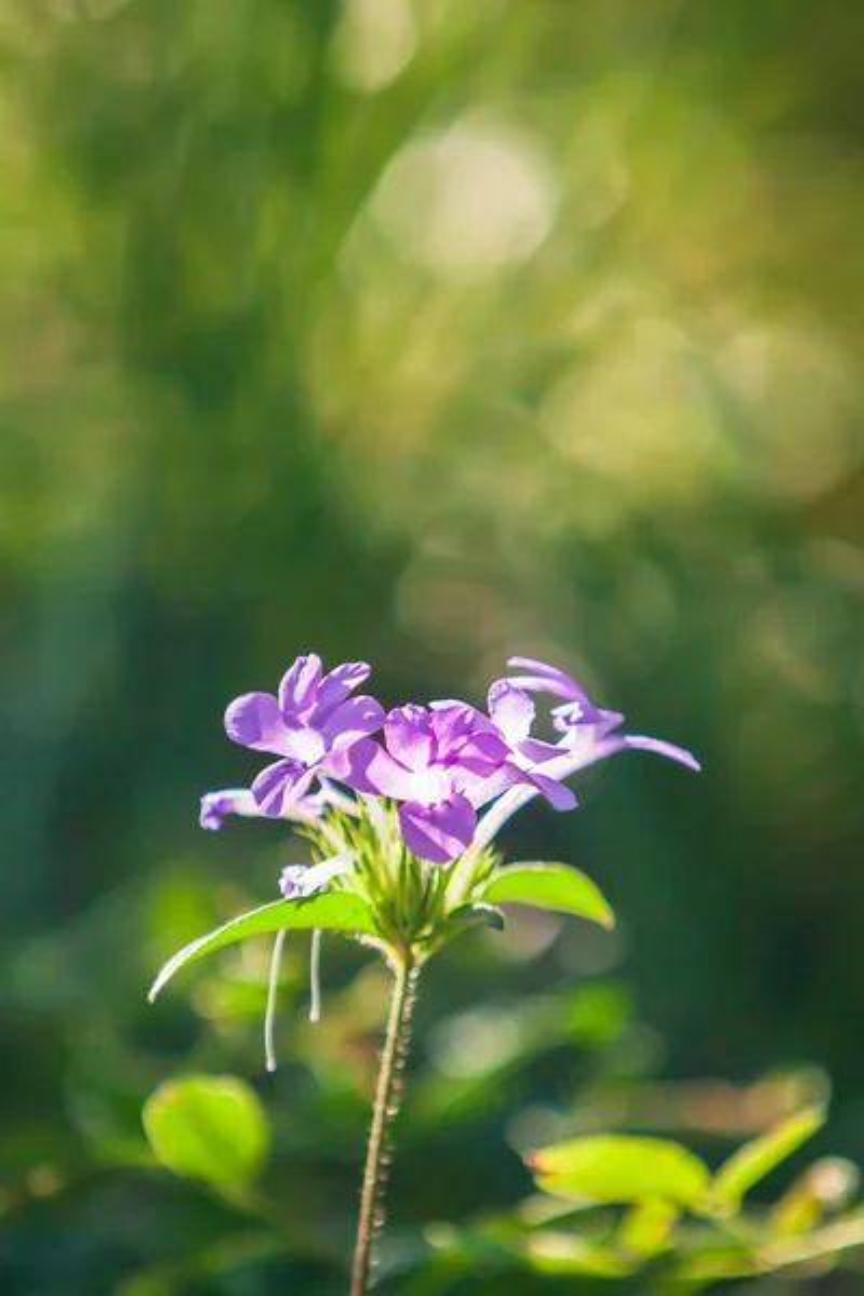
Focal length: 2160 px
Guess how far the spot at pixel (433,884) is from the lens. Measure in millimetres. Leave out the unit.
416
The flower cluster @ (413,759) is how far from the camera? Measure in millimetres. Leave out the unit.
388
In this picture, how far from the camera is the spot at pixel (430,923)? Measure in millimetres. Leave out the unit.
415
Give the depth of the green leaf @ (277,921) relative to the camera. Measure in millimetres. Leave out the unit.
392
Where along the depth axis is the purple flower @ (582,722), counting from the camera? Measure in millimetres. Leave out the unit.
402
